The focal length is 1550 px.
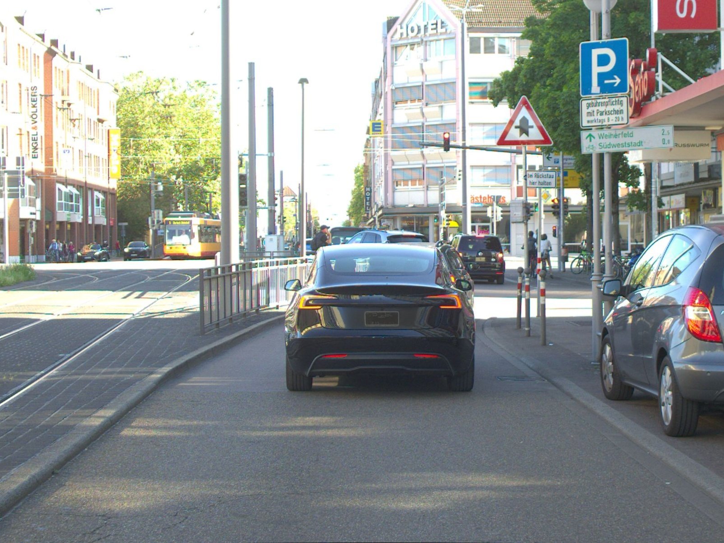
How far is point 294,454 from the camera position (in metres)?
10.9

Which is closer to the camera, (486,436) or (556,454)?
(556,454)

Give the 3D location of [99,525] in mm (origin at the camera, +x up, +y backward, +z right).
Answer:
(-1355, -8335, -1409)

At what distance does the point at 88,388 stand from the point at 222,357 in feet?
15.4

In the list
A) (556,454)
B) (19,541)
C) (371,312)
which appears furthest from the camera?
(371,312)

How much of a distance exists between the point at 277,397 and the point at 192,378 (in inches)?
90.7

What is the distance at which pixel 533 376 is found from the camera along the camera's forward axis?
1699 cm

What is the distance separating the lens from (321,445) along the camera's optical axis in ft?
37.4

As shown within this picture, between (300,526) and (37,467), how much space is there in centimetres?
239

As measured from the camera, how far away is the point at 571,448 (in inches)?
443

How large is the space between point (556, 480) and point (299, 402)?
4968 mm

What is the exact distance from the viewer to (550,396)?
15.0 meters

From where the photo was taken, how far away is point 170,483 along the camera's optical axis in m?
9.80

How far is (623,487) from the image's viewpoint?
31.5 ft

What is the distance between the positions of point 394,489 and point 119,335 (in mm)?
14294

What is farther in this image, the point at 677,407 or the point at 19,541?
the point at 677,407

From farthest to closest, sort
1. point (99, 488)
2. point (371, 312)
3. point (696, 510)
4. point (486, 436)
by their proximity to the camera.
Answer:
point (371, 312) → point (486, 436) → point (99, 488) → point (696, 510)

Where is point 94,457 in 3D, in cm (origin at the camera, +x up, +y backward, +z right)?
(-130, -1099, -189)

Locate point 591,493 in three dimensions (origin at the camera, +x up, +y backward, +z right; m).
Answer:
(-1.32, -9.23, 1.37)

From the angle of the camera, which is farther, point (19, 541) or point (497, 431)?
point (497, 431)

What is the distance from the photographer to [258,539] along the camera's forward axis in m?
7.94

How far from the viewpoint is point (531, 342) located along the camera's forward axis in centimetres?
2209

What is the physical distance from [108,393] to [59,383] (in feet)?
4.46
